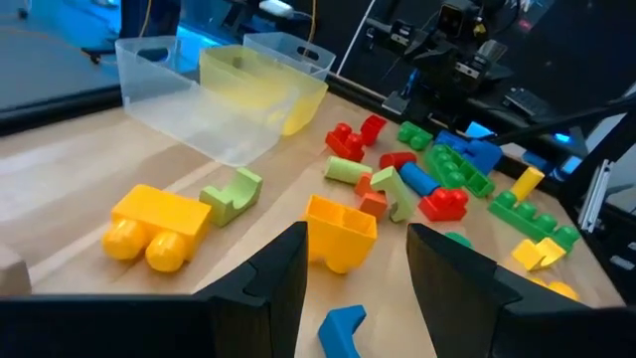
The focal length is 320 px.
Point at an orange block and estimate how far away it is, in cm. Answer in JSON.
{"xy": [374, 204], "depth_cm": 37.6}
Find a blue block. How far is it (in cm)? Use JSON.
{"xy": [343, 319], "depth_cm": 23.1}
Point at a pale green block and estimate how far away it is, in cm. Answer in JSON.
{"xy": [231, 200], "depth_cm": 30.0}
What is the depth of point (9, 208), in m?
0.245
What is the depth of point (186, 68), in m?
0.484
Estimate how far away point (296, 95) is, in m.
0.440
